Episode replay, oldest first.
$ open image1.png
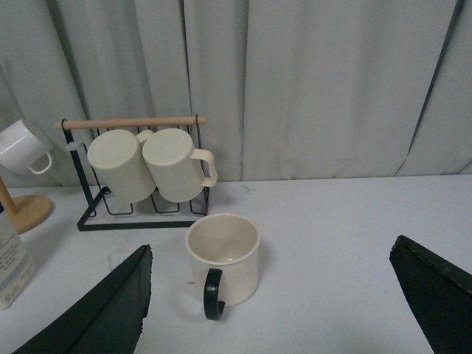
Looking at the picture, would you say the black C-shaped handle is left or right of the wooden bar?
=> Right.
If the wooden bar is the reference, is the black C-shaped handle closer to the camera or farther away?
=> Closer.
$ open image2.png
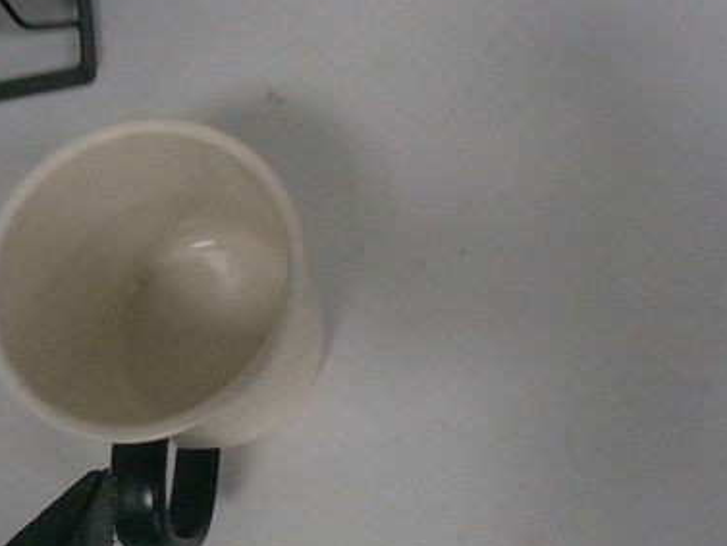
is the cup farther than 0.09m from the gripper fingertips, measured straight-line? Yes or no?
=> Yes.
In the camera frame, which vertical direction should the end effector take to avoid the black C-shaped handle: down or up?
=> Up.
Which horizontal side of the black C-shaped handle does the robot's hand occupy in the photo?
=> Right.
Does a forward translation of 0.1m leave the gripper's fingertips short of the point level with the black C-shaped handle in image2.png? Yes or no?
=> No.
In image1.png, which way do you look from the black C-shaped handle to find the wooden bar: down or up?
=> Up.
